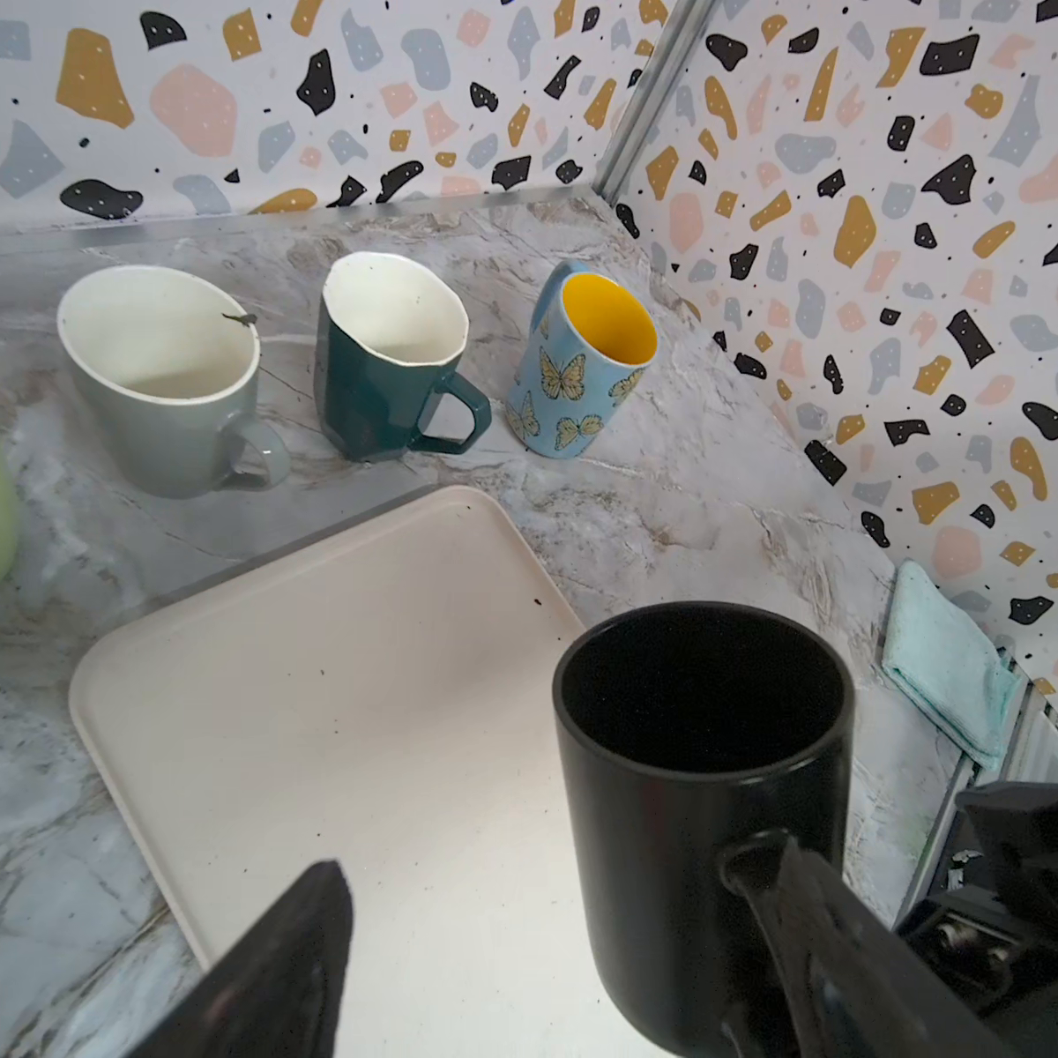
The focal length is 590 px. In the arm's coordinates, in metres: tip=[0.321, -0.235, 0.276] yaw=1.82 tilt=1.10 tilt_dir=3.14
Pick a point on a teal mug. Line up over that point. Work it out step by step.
Teal mug: pixel (394, 321)
Spot straight below the gripper: (338, 938)
Error right in the image ≈ -0.041 m, ignoring height (the point only appears right of the landing spot because of the viewpoint)
Error up in the image ≈ 0.319 m
Image right, in the arm's axes = (cos(yaw), sin(yaw)) = (cos(1.82), sin(1.82)) = (-0.247, 0.969)
Image up, in the arm's axes = (-sin(yaw), cos(yaw)) = (-0.969, -0.247)
Move = error right · image right + error up · image up = -0.041 · (-0.247, 0.969) + 0.319 · (-0.969, -0.247) = (-0.299, -0.119) m
New position = tip + move = (0.321, -0.235) + (-0.299, -0.119) = (0.022, -0.354) m
Distance to move = √((-0.299)² + (-0.119)²) = 0.322 m
Lined up to begin with (within 0.02 m)? 0.322 ≥ 0.02, so no
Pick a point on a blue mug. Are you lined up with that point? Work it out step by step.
Blue mug: pixel (588, 358)
Spot straight below the gripper: (338, 938)
Error right in the image ≈ 0.088 m
Error up in the image ≈ 0.322 m
Image right, in the arm's axes = (cos(yaw), sin(yaw)) = (cos(1.82), sin(1.82)) = (-0.247, 0.969)
Image up, in the arm's axes = (-sin(yaw), cos(yaw)) = (-0.969, -0.247)
Move = error right · image right + error up · image up = 0.088 · (-0.247, 0.969) + 0.322 · (-0.969, -0.247) = (-0.334, 0.006) m
New position = tip + move = (0.321, -0.235) + (-0.334, 0.006) = (-0.013, -0.229) m
Distance to move = √((-0.334)² + 0.006²) = 0.334 m
Lined up (within 0.02 m)? 0.334 ≥ 0.02, so no
